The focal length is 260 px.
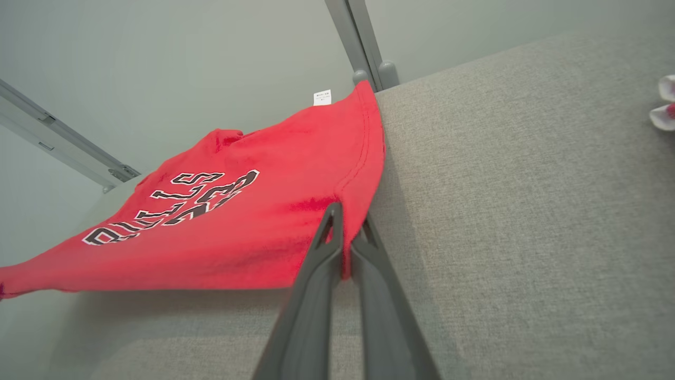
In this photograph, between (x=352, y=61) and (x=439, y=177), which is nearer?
(x=439, y=177)

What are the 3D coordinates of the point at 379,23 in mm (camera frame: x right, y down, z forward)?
(89, -352, 546)

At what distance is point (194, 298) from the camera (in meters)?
0.233

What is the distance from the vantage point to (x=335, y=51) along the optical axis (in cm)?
60.3

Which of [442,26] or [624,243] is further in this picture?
[442,26]

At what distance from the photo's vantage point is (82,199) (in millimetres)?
818

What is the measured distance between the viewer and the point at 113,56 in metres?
0.651

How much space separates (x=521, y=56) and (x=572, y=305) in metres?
0.247

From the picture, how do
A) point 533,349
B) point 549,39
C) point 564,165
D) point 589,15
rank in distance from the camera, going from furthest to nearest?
point 589,15
point 549,39
point 564,165
point 533,349

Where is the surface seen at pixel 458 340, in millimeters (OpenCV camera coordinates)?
(66, 83, 140)

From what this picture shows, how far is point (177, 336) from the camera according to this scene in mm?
217

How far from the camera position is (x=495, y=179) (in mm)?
185

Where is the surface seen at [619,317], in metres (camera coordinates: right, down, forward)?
(0.138, 0.062, 0.119)

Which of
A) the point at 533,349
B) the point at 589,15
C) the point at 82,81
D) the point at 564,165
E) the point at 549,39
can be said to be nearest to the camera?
the point at 533,349

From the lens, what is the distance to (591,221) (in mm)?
146

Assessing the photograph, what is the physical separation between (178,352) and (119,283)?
0.243 ft

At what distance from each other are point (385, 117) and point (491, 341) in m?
0.218

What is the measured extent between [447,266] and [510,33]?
23.37 inches

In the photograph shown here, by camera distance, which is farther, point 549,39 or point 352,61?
point 352,61

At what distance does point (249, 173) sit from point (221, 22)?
0.485 metres

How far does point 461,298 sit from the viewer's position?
0.151 m

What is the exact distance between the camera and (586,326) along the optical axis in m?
0.122

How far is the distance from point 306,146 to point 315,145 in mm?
12
